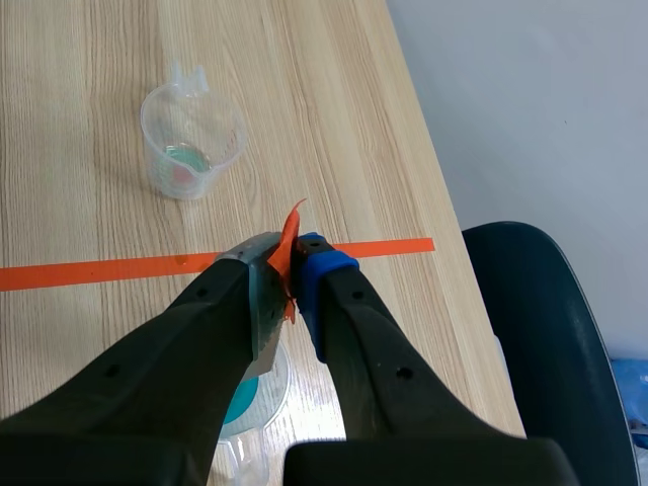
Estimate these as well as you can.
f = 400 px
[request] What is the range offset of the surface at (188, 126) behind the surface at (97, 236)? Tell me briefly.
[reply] The gap is 0.082 m.
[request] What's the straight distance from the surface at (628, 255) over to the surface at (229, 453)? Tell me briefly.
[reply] roughly 1.289 m
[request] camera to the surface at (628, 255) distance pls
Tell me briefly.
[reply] The camera is 1.175 m from the surface at (628, 255).
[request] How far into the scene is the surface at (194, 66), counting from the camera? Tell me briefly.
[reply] Roughly 0.484 m from the viewpoint.
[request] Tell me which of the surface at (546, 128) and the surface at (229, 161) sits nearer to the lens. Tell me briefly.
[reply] The surface at (229, 161), by the look of it.
